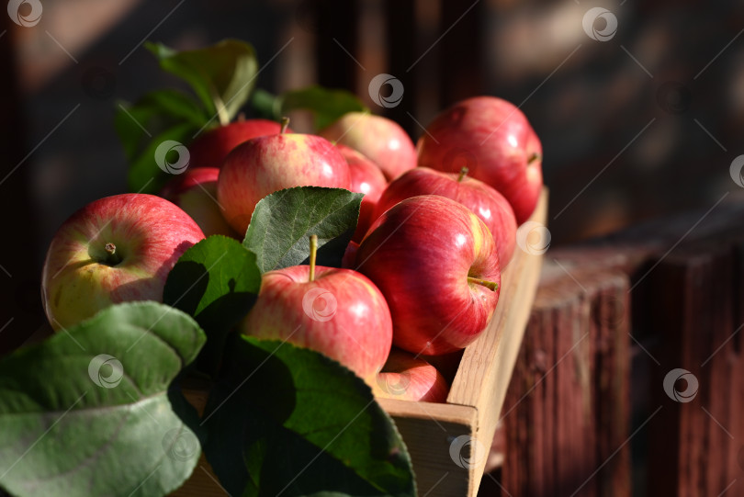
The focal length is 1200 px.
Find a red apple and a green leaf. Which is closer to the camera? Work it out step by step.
Red apple: at (113, 254), depth ≈ 52.7 cm
Green leaf: at (301, 428), depth ≈ 46.5 cm
Depths: 46.5 < 52.7
Closer to the camera: green leaf
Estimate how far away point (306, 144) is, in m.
0.58
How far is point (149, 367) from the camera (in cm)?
46.0
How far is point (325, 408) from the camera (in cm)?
46.2
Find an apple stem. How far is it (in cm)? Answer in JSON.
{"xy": [312, 256], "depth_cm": 50.9}
